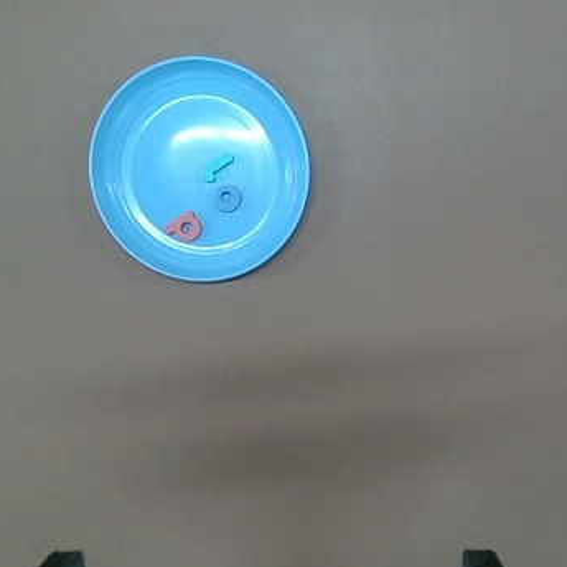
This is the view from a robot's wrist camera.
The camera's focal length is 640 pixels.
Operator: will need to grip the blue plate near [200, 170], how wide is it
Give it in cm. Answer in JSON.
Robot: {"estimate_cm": 19.7}
